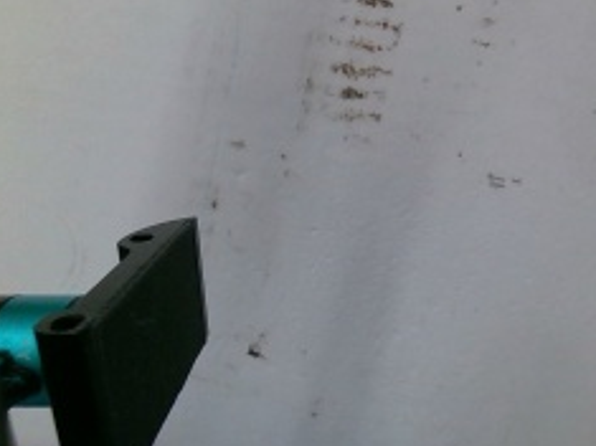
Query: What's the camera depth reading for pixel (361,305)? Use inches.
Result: 10.5 inches.
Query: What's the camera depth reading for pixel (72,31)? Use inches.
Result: 11.5 inches.
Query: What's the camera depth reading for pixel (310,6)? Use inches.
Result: 10.6 inches.
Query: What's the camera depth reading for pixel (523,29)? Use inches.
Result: 9.9 inches.
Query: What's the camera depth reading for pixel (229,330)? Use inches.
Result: 11.0 inches.
